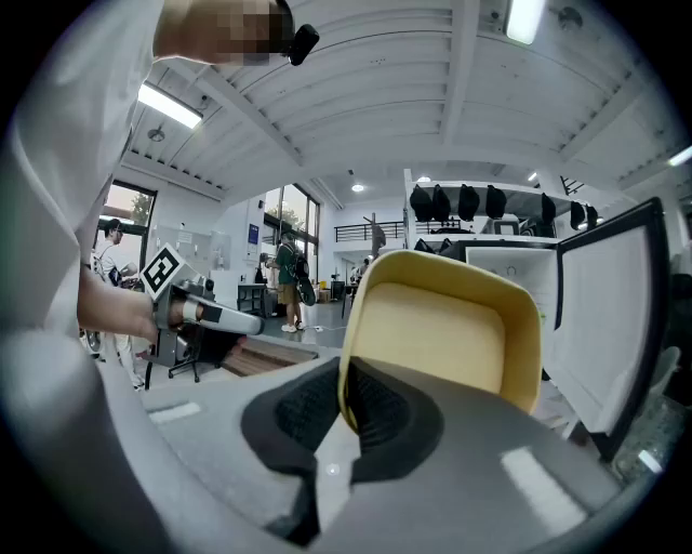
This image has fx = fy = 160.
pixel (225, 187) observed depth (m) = 2.45
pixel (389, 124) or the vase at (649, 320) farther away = Not in view.
